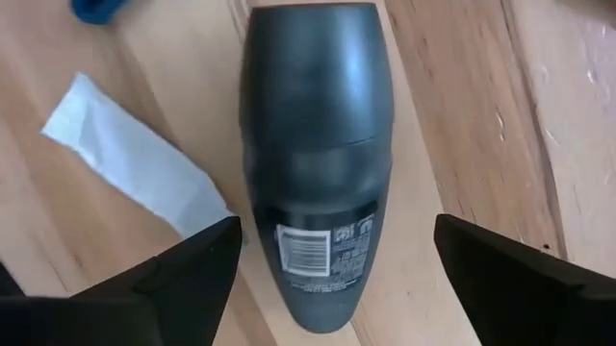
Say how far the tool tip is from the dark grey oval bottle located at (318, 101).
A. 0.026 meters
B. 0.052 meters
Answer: B.
